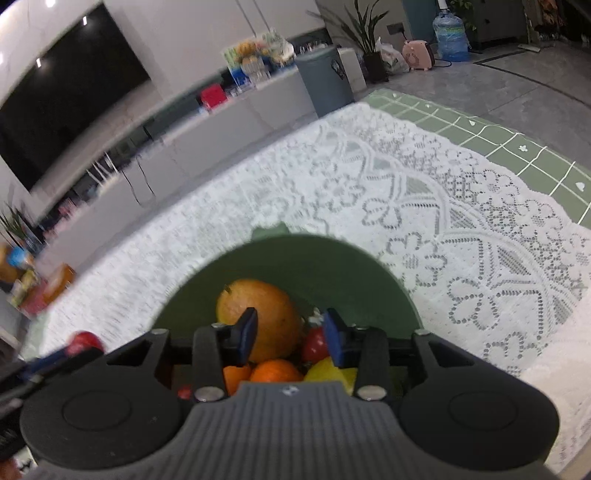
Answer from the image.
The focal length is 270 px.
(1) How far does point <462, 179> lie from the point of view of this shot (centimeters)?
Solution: 27.1cm
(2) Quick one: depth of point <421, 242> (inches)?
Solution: 9.7in
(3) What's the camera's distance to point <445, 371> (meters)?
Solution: 0.060m
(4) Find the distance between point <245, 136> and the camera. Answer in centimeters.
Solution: 158.1cm
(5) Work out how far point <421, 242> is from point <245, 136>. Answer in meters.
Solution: 1.552m
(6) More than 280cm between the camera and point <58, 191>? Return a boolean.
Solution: false
